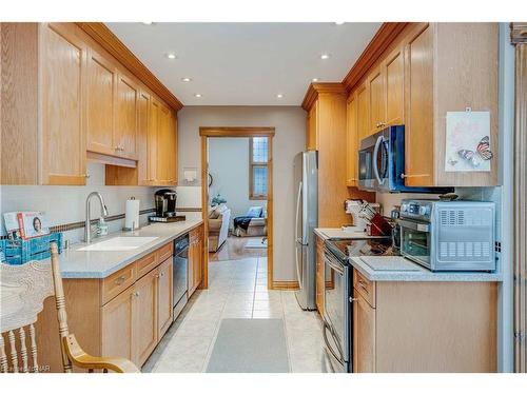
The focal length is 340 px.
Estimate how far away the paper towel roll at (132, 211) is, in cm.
359.0
